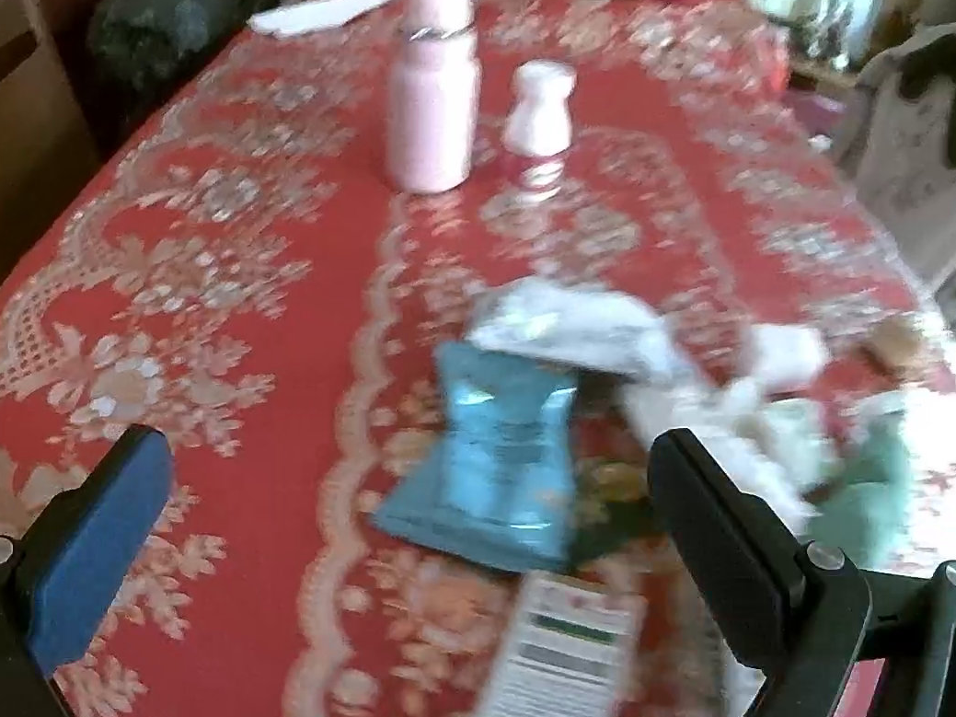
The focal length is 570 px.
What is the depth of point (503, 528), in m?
0.22
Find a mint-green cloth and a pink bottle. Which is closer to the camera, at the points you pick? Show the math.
Mint-green cloth: pixel (865, 514), depth ≈ 19.0 cm
Pink bottle: pixel (435, 75), depth ≈ 39.7 cm
Depths: 19.0 < 39.7
Closer to the camera: mint-green cloth
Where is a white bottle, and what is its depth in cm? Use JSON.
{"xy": [537, 132], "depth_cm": 42.4}
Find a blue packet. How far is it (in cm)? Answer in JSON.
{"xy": [491, 493], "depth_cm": 23.8}
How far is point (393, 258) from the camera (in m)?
0.40
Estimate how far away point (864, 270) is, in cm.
41.3
